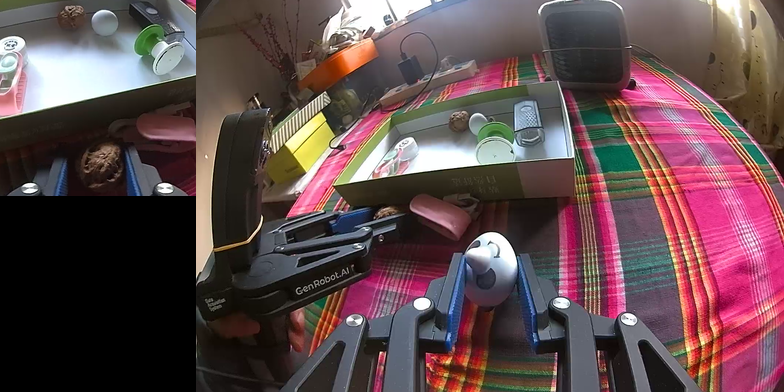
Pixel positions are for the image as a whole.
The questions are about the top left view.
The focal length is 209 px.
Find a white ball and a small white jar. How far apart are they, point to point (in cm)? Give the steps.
White ball: at (104, 23), depth ≈ 19.0 cm
Small white jar: at (11, 46), depth ≈ 15.6 cm
Offset in the image plane ≈ 8.2 cm
Depth offset = 19.0 − 15.6 = 3.4 cm
Total distance = √(offset in the image plane² + depth offset²) = √(8.2² + 3.4²) = 8.9 cm
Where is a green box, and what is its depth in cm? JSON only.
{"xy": [15, 133], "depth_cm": 11.1}
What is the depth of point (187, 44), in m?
0.210
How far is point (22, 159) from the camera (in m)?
0.122
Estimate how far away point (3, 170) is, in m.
0.116
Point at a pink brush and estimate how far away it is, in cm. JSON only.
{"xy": [9, 89], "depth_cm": 12.6}
